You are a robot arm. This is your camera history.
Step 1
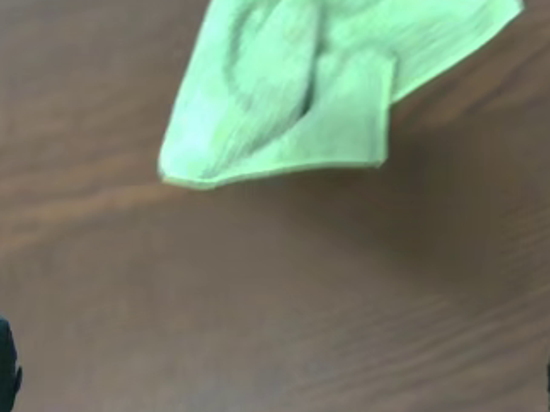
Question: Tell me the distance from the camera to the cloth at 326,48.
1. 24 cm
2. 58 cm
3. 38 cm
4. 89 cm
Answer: 3

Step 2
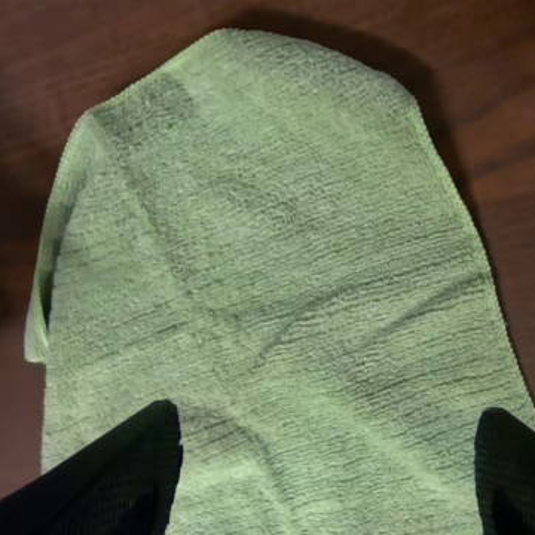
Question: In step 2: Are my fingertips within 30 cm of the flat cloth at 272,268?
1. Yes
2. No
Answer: 1

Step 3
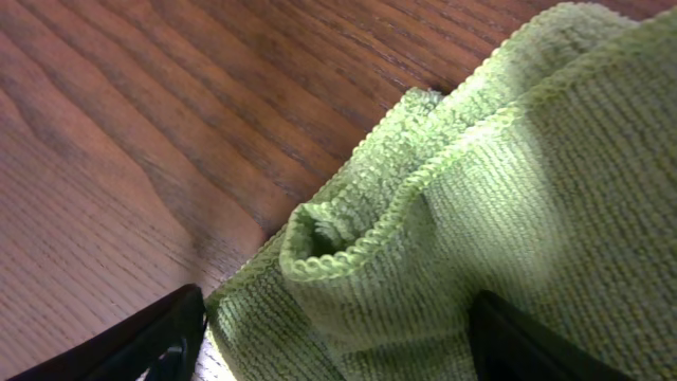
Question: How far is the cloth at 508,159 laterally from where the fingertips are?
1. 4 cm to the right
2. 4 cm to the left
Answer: 1

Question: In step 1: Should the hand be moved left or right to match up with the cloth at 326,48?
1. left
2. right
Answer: 2

